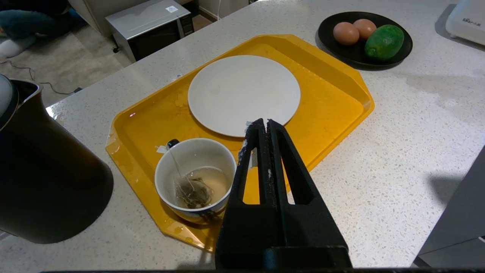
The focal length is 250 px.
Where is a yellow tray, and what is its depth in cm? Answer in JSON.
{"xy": [157, 120], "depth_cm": 43.7}
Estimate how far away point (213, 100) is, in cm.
45.2
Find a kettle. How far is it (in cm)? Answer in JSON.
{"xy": [56, 179], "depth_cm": 27.3}
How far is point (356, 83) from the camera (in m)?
0.459
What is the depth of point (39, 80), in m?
1.676
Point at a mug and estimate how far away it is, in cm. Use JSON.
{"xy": [197, 152], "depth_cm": 30.8}
